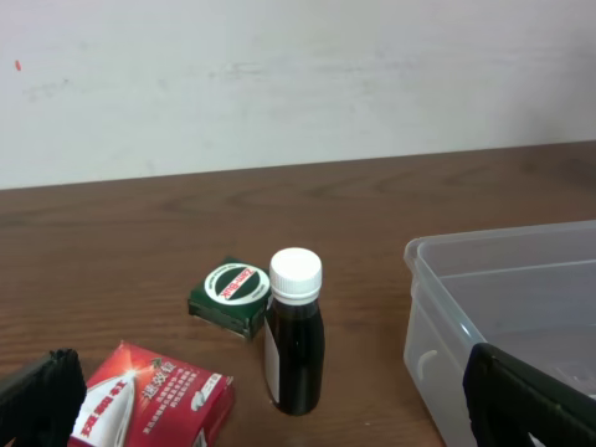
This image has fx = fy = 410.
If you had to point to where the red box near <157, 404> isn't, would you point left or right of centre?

Right

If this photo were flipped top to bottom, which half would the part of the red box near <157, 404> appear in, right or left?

Left

